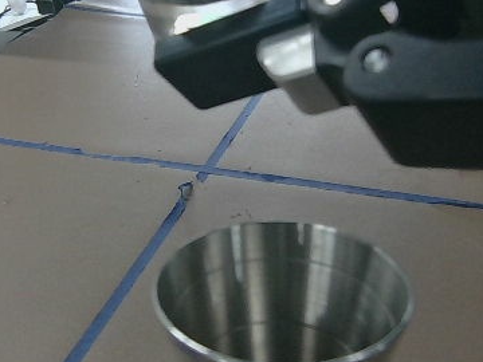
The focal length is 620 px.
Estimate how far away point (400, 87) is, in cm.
10.9
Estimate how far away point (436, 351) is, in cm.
37.0
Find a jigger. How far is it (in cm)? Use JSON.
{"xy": [285, 314], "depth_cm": 20.4}
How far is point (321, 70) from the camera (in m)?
0.13
